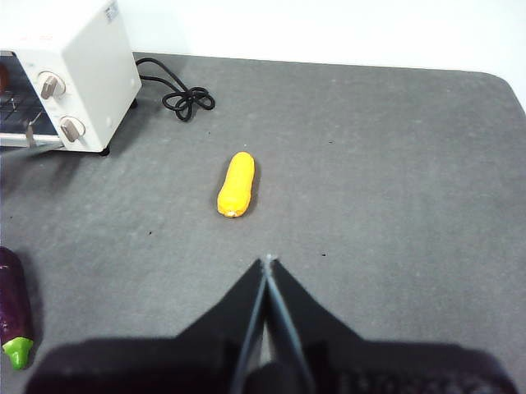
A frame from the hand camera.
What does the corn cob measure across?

I'd estimate 0.04 m.

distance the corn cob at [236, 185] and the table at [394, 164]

Roughly 0.27 m.

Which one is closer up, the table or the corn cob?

The corn cob sits closer.

